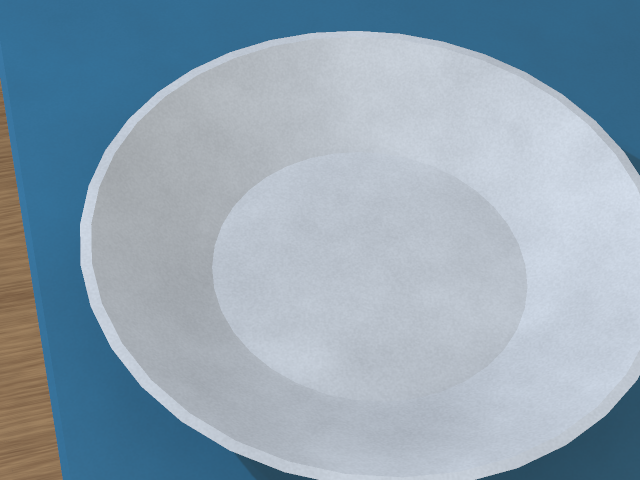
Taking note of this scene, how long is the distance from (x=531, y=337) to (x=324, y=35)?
12.0 centimetres

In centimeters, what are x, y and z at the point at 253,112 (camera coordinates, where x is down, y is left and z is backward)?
(-4.0, 2.1, -36.4)

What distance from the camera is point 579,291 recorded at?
0.329 m

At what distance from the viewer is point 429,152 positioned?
0.368m

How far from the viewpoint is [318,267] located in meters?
0.339

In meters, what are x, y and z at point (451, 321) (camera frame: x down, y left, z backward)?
(0.023, -0.037, -0.329)

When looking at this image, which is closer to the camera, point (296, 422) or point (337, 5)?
point (296, 422)

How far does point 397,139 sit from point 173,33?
3.65 inches

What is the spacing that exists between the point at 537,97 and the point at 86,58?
151 millimetres

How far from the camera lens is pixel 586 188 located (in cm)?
34.7

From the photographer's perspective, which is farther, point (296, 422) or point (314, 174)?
point (314, 174)

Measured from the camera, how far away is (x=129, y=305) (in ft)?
1.012

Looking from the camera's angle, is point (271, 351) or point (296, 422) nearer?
point (296, 422)

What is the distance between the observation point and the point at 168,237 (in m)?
0.334

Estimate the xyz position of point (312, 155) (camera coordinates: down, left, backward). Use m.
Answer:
(-0.026, 0.002, -0.367)

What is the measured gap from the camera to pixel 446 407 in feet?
1.007

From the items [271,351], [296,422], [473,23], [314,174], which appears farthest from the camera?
[473,23]

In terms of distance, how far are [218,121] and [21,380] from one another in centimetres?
97.8

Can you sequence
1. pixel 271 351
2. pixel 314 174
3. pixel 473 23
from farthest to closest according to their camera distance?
pixel 473 23 → pixel 314 174 → pixel 271 351

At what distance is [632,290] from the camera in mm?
320

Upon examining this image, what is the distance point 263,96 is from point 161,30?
0.203ft

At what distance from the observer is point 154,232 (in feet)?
1.090

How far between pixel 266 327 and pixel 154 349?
37 millimetres
